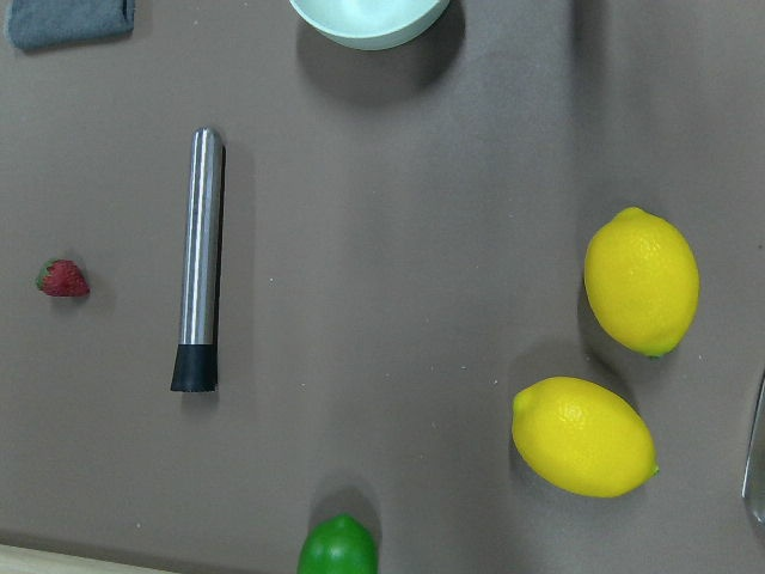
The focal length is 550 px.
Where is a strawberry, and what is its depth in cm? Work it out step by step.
Location: (60, 278)
Edge pixels: (62, 260), (62, 295)
Apparent size = 295 - 260 = 35 px
Physical size ≈ 2.9 cm
Distance = focal length · physical size / apparent size = 550 · 2.9 / 35 = 45.6 cm
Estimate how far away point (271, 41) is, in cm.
45.3
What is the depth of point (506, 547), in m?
0.375
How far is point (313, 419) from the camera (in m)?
0.412
